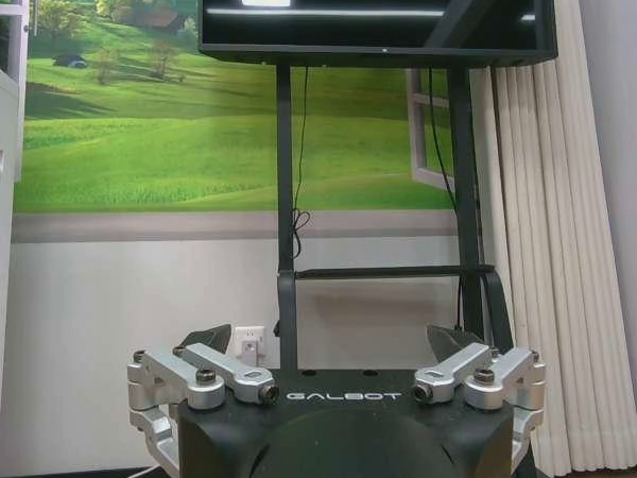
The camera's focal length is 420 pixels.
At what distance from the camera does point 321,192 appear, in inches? 50.2
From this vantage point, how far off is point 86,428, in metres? 1.125
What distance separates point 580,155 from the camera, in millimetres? 1245
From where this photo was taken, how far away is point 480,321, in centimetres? 116.3
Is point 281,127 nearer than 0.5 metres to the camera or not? No.
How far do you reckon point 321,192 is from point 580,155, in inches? 30.7
